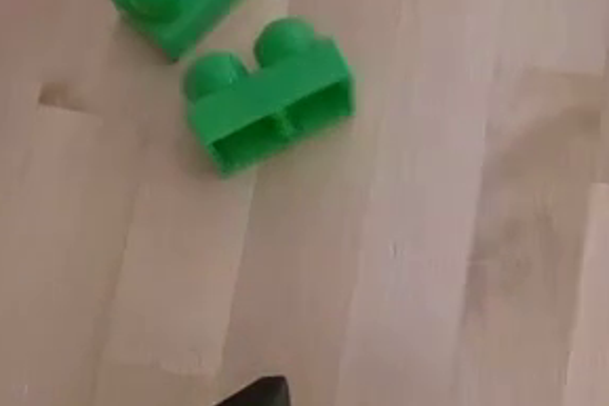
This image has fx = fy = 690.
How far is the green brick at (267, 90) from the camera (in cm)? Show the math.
Actual size ~ 6.2 cm
Edges: (191, 129), (340, 55)
Apparent size = sqrt((340 - 191)**2 + (129 - 55)**2) = 166 px
Depth = focal length * actual size / apparent size = 690 * 6.2 / 166 = 25.8 cm
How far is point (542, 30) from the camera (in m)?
0.301
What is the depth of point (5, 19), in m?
0.286
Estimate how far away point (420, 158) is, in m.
0.290
